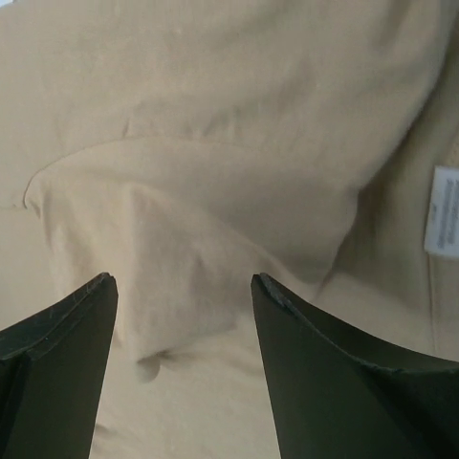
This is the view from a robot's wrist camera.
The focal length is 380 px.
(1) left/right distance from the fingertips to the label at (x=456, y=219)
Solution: Close to 9.3 centimeters right.
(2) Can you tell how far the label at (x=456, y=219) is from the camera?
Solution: Roughly 12.6 centimeters from the viewpoint.
